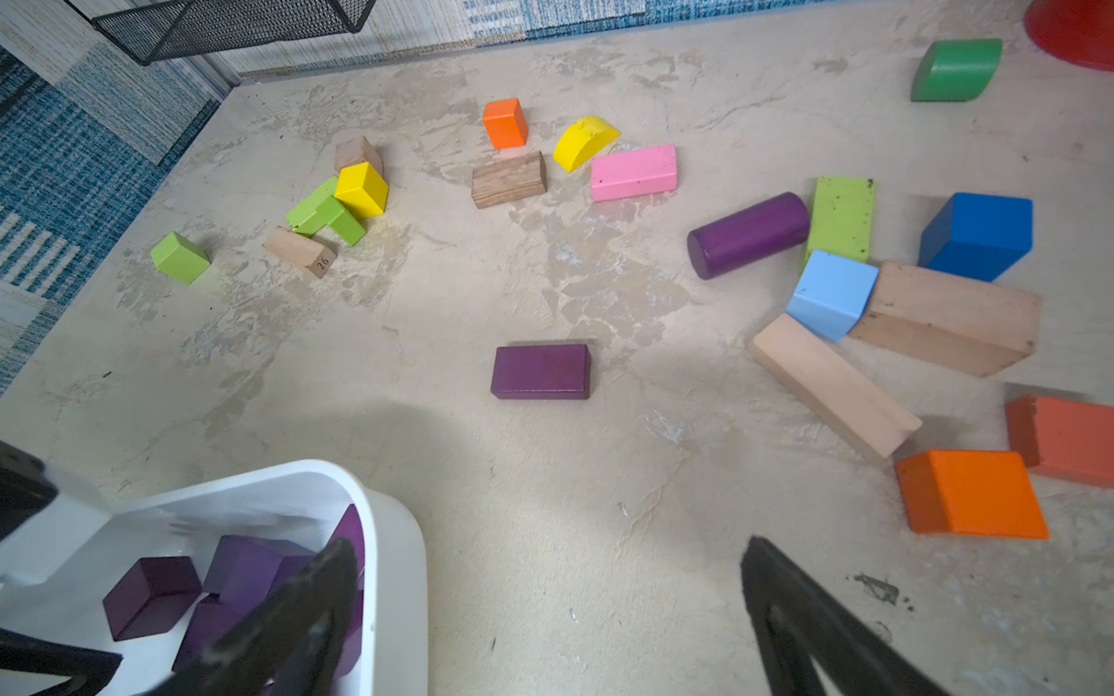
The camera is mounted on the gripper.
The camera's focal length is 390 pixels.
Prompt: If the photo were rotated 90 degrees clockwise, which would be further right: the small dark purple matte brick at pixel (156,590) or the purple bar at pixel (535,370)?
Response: the purple bar

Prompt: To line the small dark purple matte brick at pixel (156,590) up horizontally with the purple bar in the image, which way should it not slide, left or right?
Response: left

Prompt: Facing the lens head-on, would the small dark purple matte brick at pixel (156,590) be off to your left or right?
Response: right

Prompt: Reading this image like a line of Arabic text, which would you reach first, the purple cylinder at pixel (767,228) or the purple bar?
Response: the purple cylinder

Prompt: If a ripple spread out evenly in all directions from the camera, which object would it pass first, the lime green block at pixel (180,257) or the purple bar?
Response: the purple bar

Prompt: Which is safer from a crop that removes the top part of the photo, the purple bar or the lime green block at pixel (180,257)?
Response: the purple bar

